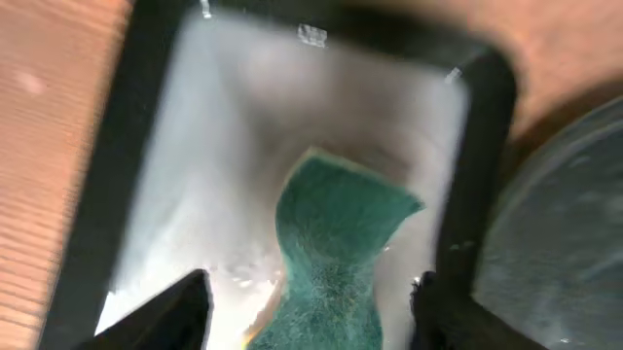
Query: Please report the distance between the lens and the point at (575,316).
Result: Depth: 18.8 cm.
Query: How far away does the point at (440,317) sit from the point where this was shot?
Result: Looks like 7.8 cm.
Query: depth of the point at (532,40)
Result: Looks like 19.1 cm.
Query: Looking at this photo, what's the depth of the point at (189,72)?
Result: Around 17.7 cm.
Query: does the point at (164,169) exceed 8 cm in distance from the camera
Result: Yep
